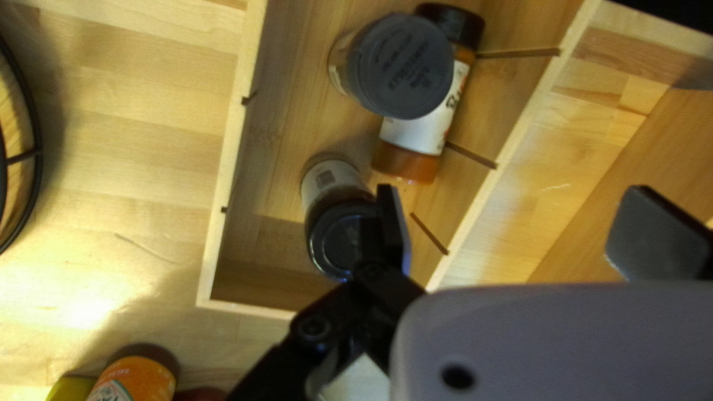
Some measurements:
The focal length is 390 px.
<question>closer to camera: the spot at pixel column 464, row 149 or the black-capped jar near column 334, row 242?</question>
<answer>The black-capped jar near column 334, row 242 is in front.</answer>
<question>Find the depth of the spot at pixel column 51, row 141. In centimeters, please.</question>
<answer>Approximately 25.7 centimeters.</answer>
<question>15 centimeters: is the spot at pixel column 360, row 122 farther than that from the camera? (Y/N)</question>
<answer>Y</answer>
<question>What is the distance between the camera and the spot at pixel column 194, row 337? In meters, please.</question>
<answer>It's roughly 0.319 meters from the lens.</answer>
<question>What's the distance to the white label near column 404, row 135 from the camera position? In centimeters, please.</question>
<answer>Looks like 24.4 centimeters.</answer>
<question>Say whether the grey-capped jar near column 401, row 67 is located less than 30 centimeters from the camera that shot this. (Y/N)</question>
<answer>Y</answer>
